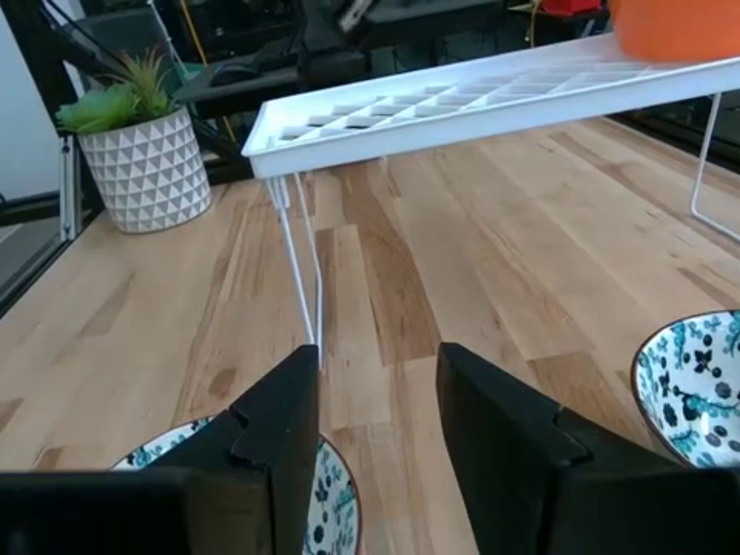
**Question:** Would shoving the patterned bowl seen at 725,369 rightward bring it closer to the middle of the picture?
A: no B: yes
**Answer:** A

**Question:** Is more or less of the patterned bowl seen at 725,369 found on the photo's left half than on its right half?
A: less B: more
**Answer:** A

